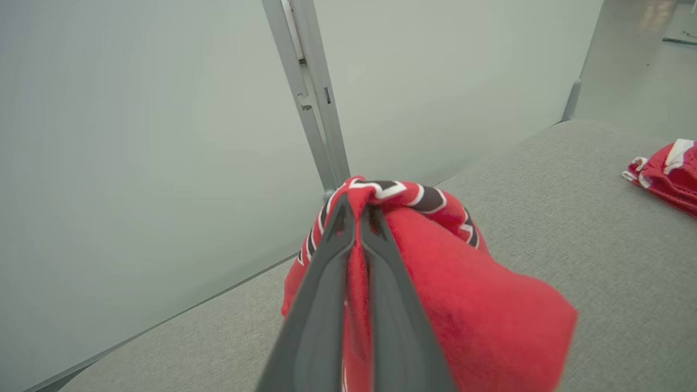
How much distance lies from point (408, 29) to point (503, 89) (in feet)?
1.259

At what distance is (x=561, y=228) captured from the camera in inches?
14.04

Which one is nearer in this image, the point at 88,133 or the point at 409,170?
the point at 88,133

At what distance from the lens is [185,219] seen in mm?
562

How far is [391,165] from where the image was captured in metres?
0.718

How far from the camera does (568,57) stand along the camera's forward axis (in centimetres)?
79.4

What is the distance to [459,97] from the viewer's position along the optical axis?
0.690m

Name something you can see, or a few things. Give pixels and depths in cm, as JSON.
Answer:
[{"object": "metal post", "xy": [316, 98], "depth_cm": 54.2}]

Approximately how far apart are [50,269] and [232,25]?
588 mm

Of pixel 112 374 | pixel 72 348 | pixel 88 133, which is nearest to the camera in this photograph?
pixel 112 374

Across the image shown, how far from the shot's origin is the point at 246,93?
1.586ft

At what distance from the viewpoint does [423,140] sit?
0.719 m

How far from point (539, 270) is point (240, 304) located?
0.382m

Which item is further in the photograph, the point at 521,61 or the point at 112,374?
the point at 521,61

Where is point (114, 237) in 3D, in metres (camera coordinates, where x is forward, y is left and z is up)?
(0.516, 0.467, -0.099)

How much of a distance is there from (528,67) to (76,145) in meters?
1.047

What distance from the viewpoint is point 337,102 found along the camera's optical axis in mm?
558

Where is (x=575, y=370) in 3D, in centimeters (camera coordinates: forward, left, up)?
(23.4, -21.2, -17.1)
